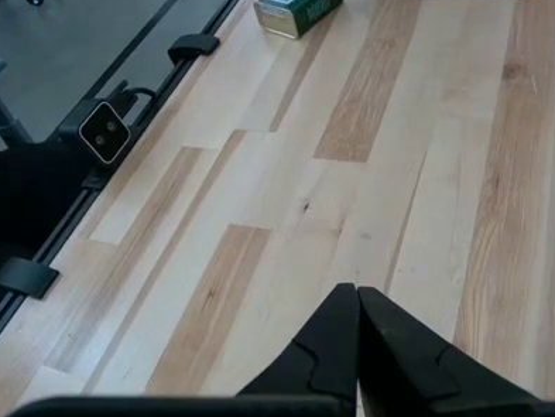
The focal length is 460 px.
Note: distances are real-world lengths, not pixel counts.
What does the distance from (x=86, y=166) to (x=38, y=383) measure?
0.201 meters

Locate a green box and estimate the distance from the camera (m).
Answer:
[298,3], 0.474 m

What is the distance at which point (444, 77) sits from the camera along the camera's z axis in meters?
0.391

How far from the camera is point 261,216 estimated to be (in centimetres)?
35.3

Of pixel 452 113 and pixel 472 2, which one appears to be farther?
pixel 472 2

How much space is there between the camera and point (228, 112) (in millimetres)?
446

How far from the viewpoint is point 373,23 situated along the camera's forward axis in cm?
47.1

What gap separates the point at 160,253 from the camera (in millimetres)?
360

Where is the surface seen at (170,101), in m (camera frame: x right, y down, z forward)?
(-0.108, -0.109, 0.485)

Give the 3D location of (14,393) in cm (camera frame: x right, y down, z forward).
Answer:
(-17.7, 12.6, 31.9)

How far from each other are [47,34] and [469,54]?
2971 mm

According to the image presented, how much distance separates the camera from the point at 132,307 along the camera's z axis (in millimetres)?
336

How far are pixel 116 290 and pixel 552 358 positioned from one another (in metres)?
0.292

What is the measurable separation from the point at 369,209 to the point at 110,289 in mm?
201

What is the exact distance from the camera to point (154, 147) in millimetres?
445

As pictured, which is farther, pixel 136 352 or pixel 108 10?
pixel 108 10

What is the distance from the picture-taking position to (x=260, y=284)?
12.43 inches

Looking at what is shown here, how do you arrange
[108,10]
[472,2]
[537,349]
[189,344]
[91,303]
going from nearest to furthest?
1. [537,349]
2. [189,344]
3. [91,303]
4. [472,2]
5. [108,10]
